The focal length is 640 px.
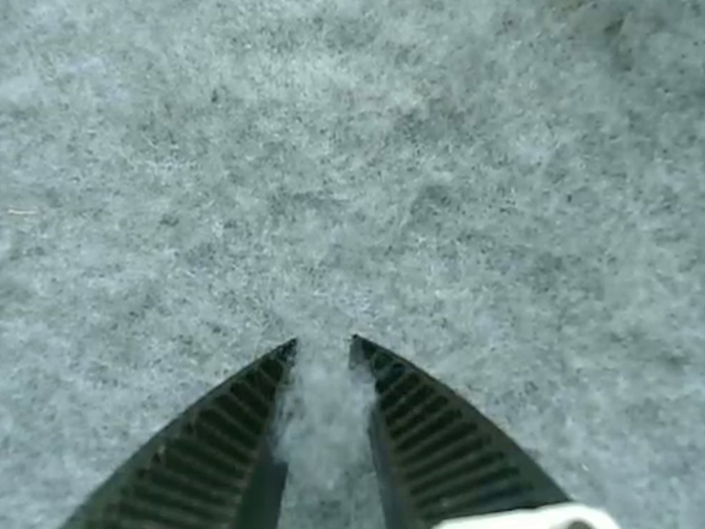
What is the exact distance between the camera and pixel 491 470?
90mm

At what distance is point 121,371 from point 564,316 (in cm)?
9.4

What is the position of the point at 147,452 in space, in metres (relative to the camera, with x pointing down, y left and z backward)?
(0.029, 0.032, -0.099)

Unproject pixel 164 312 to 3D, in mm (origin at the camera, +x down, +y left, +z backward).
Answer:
(10, 40, -136)

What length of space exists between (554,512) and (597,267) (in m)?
0.070

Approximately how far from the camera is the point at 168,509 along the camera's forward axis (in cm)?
8.7

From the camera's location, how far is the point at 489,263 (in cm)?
13.5

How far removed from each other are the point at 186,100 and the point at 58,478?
0.085 meters

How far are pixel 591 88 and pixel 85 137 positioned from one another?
0.110m

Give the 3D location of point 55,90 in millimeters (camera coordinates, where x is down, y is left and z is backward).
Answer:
(-38, 65, -139)

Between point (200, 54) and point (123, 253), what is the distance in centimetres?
4.7

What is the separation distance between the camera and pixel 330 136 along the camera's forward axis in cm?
13.8

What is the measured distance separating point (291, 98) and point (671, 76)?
82mm

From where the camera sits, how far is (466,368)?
0.438ft

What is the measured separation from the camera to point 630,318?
0.134 metres

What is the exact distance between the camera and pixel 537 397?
0.133 m

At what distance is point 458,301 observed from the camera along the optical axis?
0.135 m

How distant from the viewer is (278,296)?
13.5 centimetres
